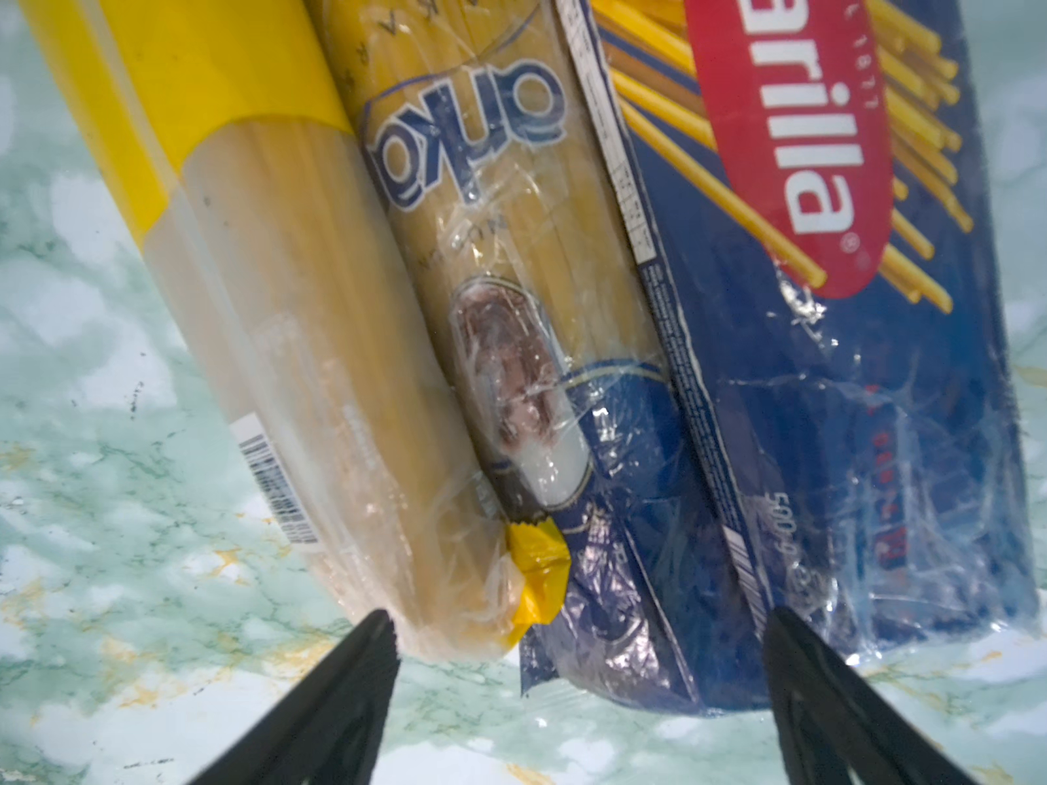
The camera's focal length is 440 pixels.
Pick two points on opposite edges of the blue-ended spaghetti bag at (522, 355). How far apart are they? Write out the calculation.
Actual size: about 5.3 cm
Opposite edges: (449, 379), (650, 316)
Size in the image = sqrt((650 - 449)^2 + (379 - 316)^2) = 211 px
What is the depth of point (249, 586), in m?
0.169
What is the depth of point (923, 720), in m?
0.155
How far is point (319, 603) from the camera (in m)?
0.168
